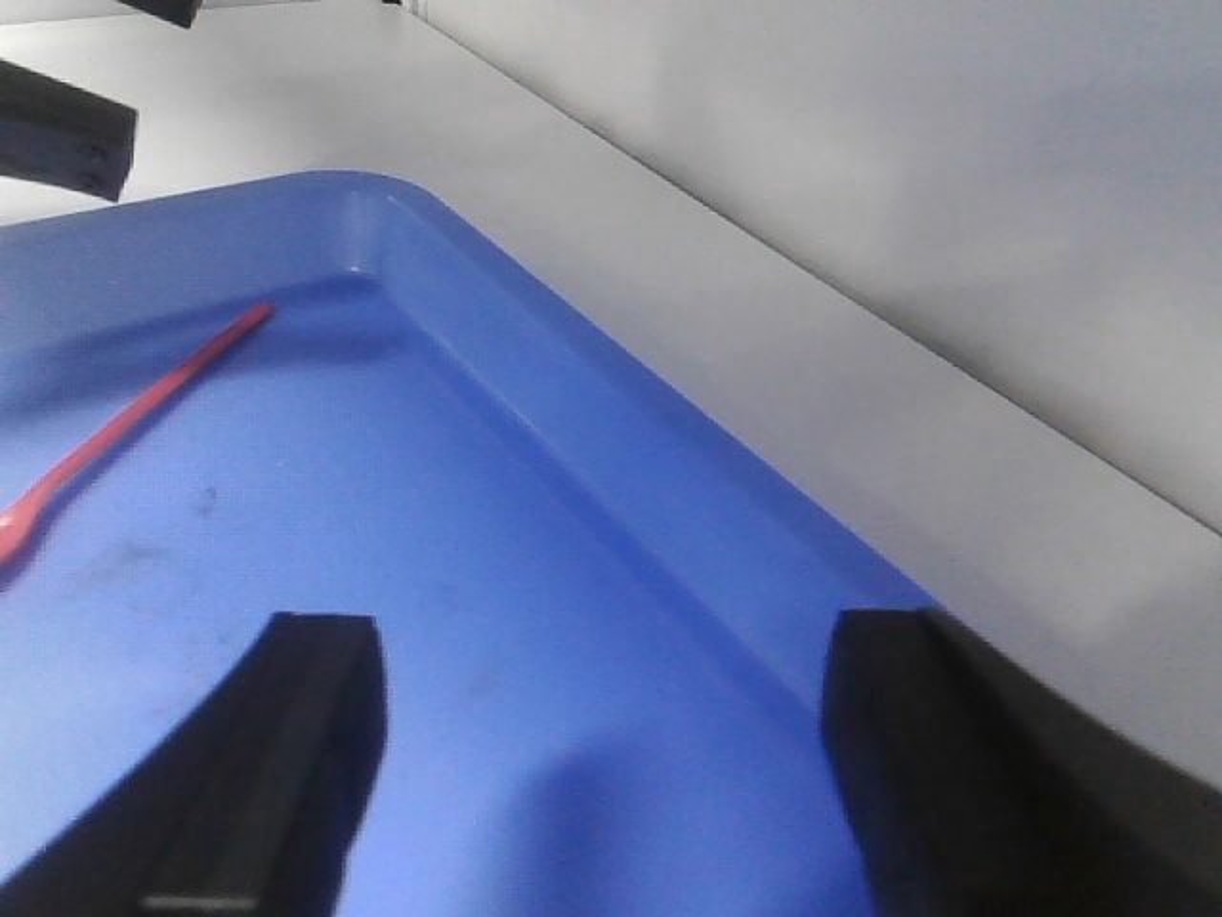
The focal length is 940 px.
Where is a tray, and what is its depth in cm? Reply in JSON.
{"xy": [604, 593], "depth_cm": 24.0}
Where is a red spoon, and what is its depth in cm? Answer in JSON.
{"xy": [20, 520], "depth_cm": 23.1}
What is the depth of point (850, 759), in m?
0.10
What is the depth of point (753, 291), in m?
0.39
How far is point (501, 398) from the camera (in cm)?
28.7
